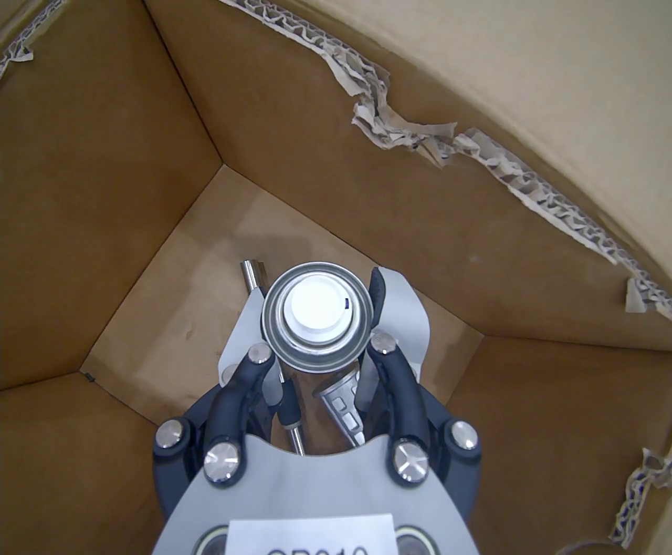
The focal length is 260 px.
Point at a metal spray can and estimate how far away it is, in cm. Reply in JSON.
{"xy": [317, 337], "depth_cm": 10.2}
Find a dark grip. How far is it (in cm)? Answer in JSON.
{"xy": [289, 408], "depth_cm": 19.5}
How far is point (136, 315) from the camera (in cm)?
21.2
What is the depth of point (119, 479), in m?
0.147
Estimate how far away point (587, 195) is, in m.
0.073
